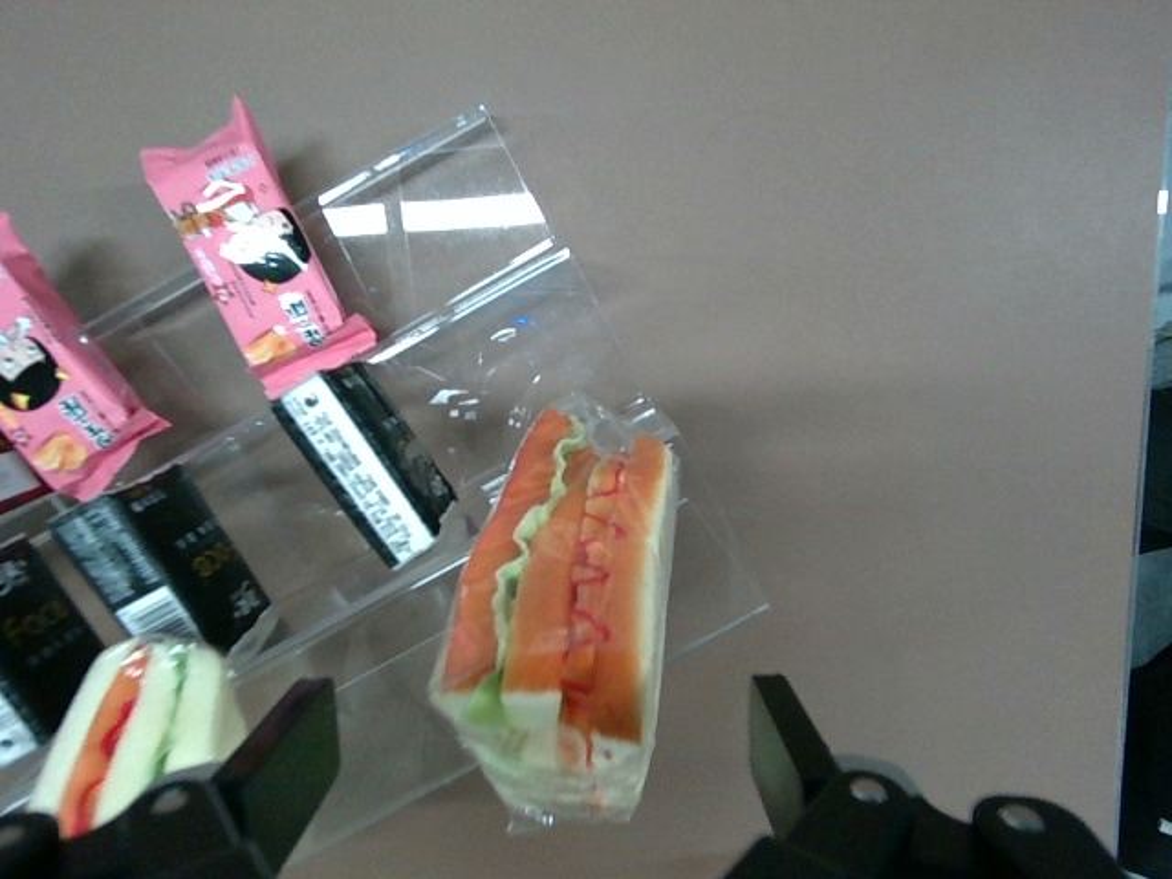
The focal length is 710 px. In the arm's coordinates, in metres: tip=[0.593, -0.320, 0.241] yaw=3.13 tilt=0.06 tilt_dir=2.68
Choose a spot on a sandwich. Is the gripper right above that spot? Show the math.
Sandwich: pixel (561, 625)
Where the gripper would land: (549, 682)
Offset right in the picture ≈ 0.002 m
Offset up in the picture ≈ 0.009 m
Picture right, in the arm's axes = (cos(yaw), sin(yaw)) = (cos(3.13), sin(3.13)) = (-1.000, 0.012)
Picture up, in the arm's axes = (-sin(yaw), cos(yaw)) = (-0.012, -1.000)
Move = offset right × picture right + offset up × picture up = 0.002 × (-1.000, 0.012) + 0.009 × (-0.012, -1.000) = (-0.002, -0.009) m
Target = tip + move = (0.593, -0.320) + (-0.002, -0.009) = (0.591, -0.329) m
Distance to move = √((-0.002)² + (-0.009)²) = 0.009 m
Lined up (within 0.02 m)? 0.009 < 0.02, so yes
